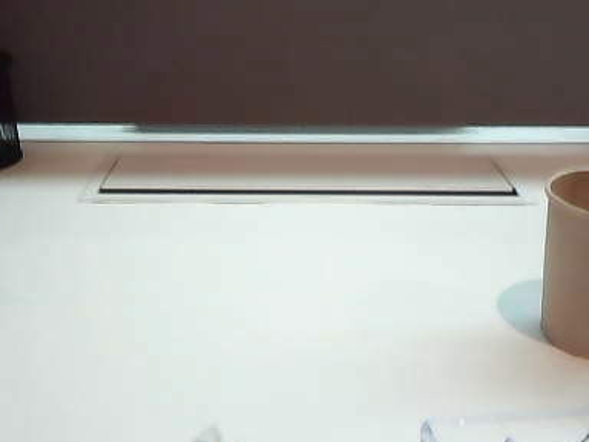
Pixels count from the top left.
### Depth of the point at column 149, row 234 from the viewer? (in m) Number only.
0.534

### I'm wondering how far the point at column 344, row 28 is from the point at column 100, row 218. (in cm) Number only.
29.2

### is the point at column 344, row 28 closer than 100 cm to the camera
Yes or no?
yes

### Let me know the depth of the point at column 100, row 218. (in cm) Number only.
55.5

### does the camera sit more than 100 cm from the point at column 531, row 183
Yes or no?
no

